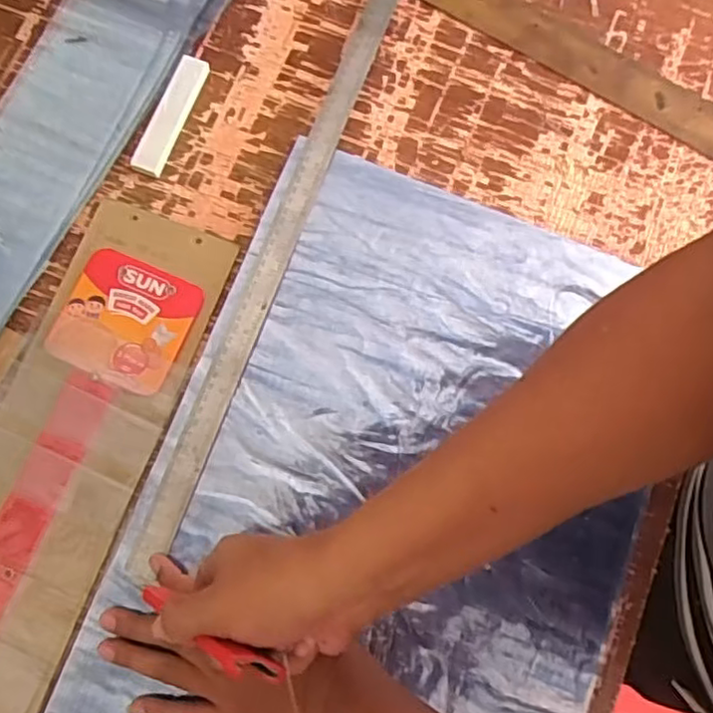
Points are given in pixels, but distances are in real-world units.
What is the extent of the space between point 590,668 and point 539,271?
1.019 feet

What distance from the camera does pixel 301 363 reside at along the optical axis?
527mm

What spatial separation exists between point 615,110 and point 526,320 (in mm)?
221

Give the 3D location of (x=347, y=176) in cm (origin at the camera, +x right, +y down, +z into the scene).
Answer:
(-0.8, -15.2, 56.0)

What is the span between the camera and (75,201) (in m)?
0.554

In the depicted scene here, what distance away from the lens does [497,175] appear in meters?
0.579

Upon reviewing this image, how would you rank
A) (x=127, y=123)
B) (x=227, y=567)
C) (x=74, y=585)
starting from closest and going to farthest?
1. (x=227, y=567)
2. (x=74, y=585)
3. (x=127, y=123)

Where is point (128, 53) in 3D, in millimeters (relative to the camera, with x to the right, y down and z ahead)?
(-201, -267, 584)

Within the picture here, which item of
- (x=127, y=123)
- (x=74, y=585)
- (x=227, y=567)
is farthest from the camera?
(x=127, y=123)

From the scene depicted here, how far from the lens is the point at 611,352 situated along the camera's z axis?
0.323 metres

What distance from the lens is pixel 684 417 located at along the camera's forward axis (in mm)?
316

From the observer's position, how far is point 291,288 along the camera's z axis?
21.35 inches

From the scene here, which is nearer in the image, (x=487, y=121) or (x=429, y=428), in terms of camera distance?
(x=429, y=428)

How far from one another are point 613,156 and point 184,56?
39.0cm

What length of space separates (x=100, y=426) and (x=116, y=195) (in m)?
0.197

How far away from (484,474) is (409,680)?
246 millimetres

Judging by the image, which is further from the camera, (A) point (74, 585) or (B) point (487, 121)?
(B) point (487, 121)

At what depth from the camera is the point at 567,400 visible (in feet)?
1.064

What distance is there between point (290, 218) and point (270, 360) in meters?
0.121

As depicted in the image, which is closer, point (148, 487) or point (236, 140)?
point (148, 487)

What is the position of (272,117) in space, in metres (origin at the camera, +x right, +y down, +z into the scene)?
(-0.075, -0.212, 0.587)

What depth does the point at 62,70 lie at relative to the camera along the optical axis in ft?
1.903

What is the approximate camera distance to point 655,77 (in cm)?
60.4
